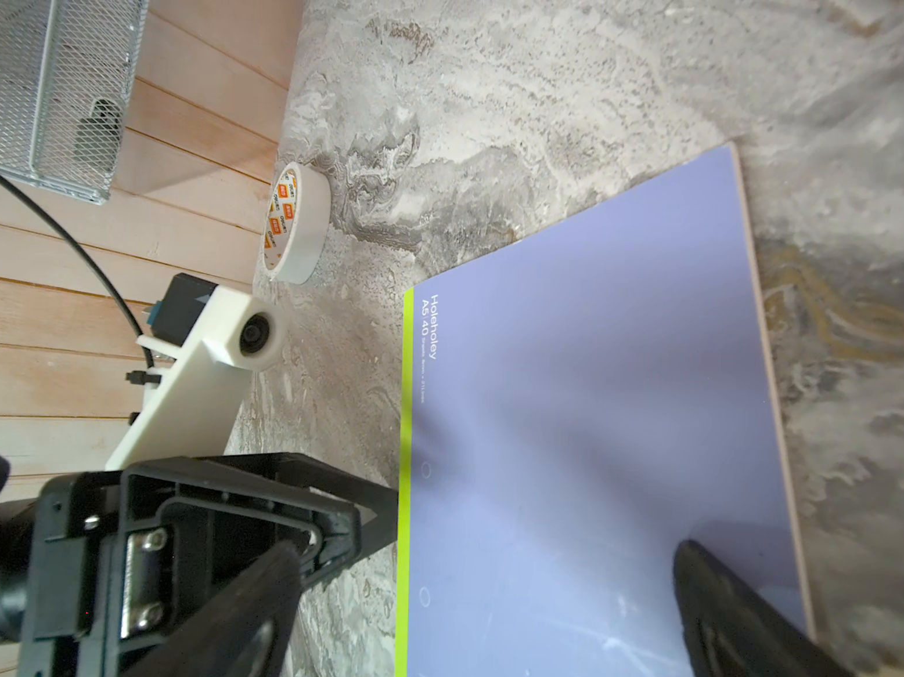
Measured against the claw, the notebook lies right.
